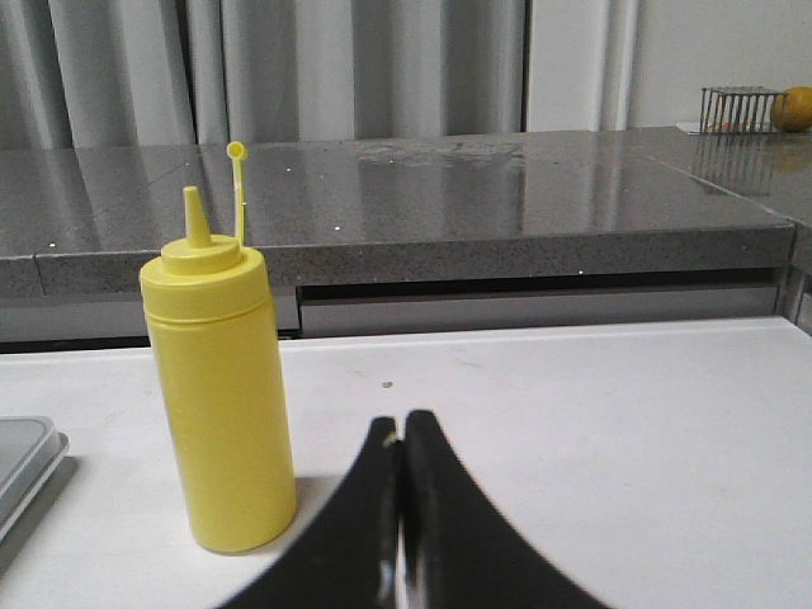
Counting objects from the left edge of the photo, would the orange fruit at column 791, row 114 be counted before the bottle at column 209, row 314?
no

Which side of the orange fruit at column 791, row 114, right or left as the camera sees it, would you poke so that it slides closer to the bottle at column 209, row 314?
right

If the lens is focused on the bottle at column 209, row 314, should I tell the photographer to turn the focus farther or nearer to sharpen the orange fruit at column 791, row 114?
farther

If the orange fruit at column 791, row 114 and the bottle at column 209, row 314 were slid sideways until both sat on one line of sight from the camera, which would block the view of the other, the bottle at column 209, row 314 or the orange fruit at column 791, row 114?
the bottle

